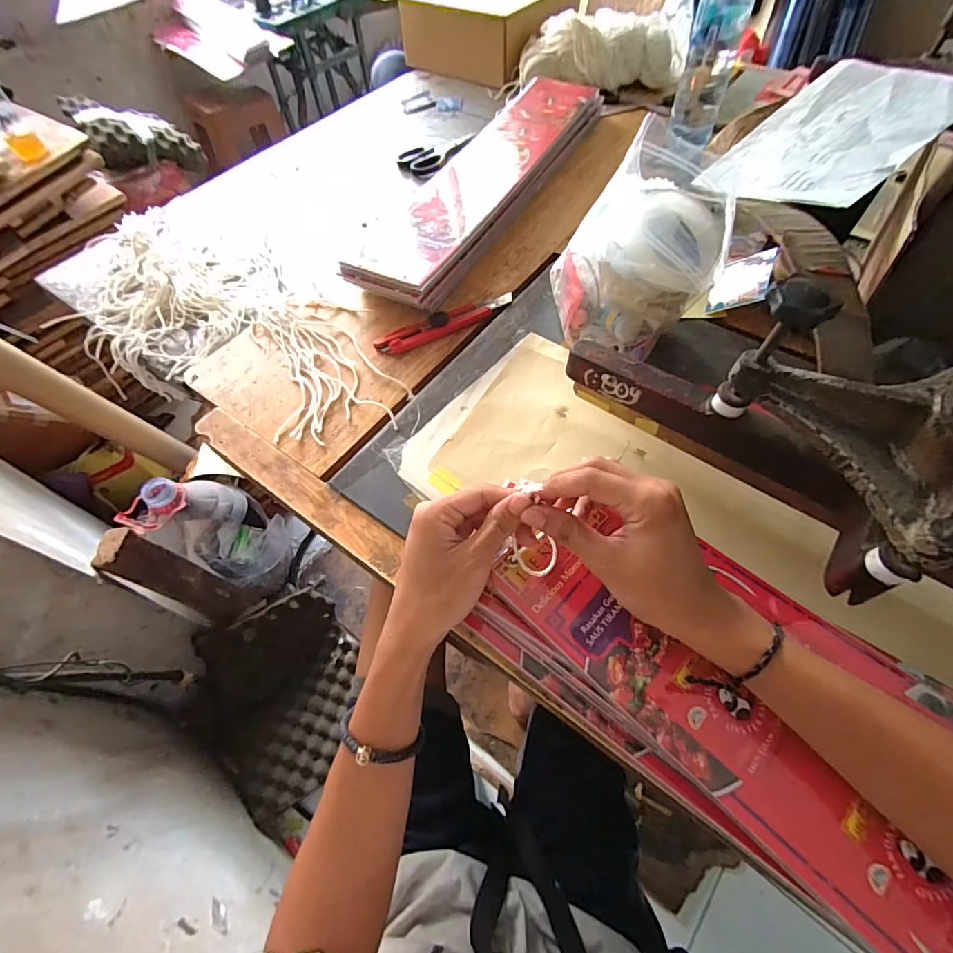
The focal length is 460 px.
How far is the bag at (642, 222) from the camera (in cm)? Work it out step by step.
Edge pixels: (693, 145), (569, 345)
Actual size: about 22.9 cm
Size in pixels = sqrt((693 - 569)^2 + (345 - 145)^2) = 235 px
Depth = focal length * actual size / size in pixels = 460 * 22.9 / 235 = 44.8 cm
